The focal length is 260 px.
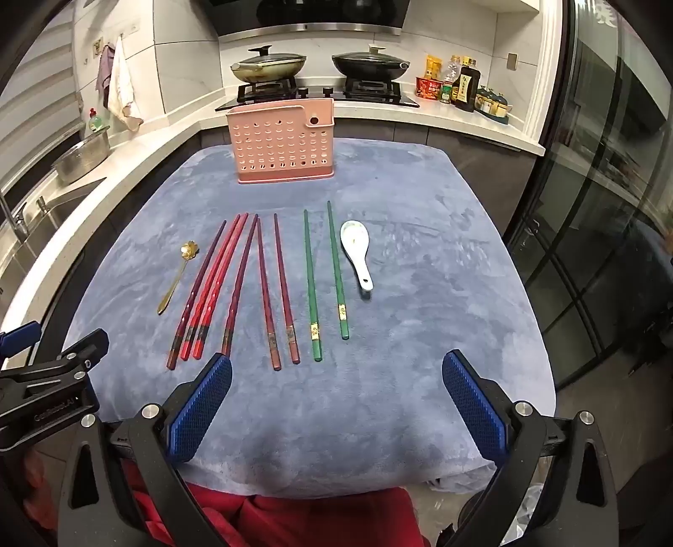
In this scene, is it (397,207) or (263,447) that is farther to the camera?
(397,207)

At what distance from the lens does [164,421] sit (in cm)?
6.1

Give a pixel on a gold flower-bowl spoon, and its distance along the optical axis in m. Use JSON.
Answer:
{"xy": [176, 276], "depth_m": 0.307}

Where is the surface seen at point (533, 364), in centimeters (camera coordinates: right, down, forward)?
(22.7, 9.5, 23.1)

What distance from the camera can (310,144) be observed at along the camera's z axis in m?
0.408

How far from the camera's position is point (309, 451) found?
18.7 centimetres

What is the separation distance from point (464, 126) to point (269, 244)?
79.9cm

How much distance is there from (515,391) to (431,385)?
0.101 m

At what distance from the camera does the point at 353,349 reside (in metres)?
0.251

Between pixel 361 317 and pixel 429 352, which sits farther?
pixel 361 317

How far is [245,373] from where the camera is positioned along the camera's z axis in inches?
9.10

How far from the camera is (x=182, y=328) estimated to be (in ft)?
0.841

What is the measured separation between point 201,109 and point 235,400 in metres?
1.148

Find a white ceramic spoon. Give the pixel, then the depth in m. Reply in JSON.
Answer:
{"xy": [358, 252], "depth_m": 0.322}

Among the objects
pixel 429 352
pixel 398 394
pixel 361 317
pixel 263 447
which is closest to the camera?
pixel 263 447

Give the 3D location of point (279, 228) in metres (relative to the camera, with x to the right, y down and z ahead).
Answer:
(-0.085, -0.078, 0.365)

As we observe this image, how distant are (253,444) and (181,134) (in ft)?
2.750

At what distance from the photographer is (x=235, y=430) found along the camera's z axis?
194mm

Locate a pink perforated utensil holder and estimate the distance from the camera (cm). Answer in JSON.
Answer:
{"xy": [280, 142], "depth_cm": 39.4}

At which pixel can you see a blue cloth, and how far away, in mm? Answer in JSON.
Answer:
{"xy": [420, 274], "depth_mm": 314}

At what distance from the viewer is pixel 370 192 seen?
16.90 inches
